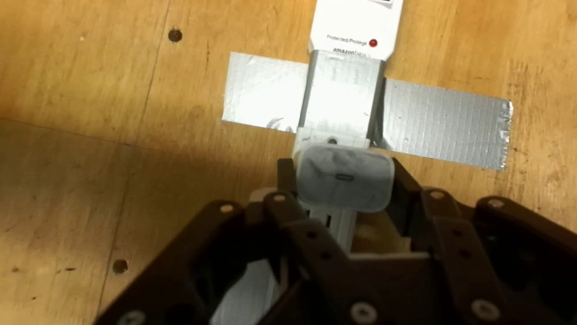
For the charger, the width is 2.9 centimetres.
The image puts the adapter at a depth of 19.8 centimetres.
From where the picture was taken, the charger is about 15.3 centimetres away.
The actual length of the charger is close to 4.5 centimetres.
